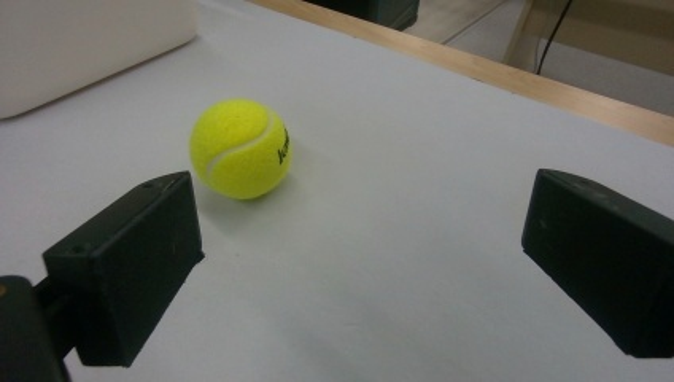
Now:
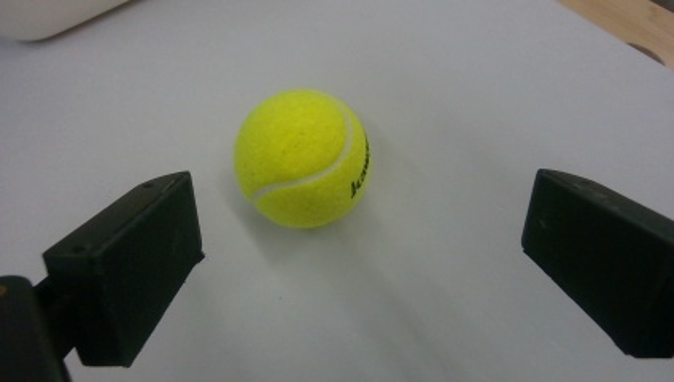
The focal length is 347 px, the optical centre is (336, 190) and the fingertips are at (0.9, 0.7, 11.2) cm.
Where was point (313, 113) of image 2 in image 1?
[244, 105]
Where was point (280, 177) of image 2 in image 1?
[226, 146]
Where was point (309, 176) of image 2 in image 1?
[246, 143]
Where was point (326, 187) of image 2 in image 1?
[259, 150]
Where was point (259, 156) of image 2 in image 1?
[209, 136]
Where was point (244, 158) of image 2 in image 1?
[198, 141]
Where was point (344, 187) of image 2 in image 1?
[272, 151]
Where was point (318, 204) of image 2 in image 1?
[255, 164]
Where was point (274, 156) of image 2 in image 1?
[220, 132]
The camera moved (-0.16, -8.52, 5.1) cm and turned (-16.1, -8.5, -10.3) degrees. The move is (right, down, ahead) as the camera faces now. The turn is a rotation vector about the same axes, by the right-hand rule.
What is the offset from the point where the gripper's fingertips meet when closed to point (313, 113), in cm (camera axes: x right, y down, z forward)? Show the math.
Match in image 1: (244, 105)
Lens distortion: small
Without the rotation = (244, 105) rotated by (16.1, 8.5, 10.3) degrees = (317, -18)
Disparity in y = -18 - 113 = -131 px
Pixels from centre = -18 - 190 = -208 px
Depth = (focal length * move down - pixels from centre * move ahead) / disparity = (347 * (-8.52) - (-208) * 5.1) / (-131) = (-2956.44 - (-1060.8)) / (-131) = -1895.64 / (-131) = 14.5 cm
Right of the camera = (x - centre x) * depth / focal length = (313 - 336) * 14.5 / 347 = -1.0 cm
Down from the camera = (y - centre y) * depth / focal length = (113 - 190) * 14.5 / 347 = -3.2 cm
Offset = (right, down, depth) - fingertips = (-1.0, -3.2, 14.5) - (0.9, 0.7, 11.2) = (-1.9, -3.9, 3.3) cm
Between the fingers? no
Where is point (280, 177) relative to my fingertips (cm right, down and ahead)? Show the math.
Match in image 1: (226, 146)
Lens distortion: small
Without the rotation = (226, 146) rotated by (16.1, 8.5, 10.3) degrees = (293, 28)
Disparity in y = 28 - 177 = -149 px
Pixels from centre = 28 - 190 = -162 px
Depth = (focal length * move down - pixels from centre * move ahead) / disparity = (347 * (-8.52) - (-162) * 5.1) / (-149) = (-2956.44 - (-826.2)) / (-149) = -2130.24 / (-149) = 14.3 cm
Right of the camera = (x - centre x) * depth / focal length = (280 - 336) * 14.3 / 347 = -2.3 cm
Down from the camera = (y - centre y) * depth / focal length = (177 - 190) * 14.3 / 347 = -0.5 cm
Offset = (right, down, depth) - fingertips = (-2.3, -0.5, 14.3) - (0.9, 0.7, 11.2) = (-3.2, -1.2, 3.1) cm
Between the fingers? no
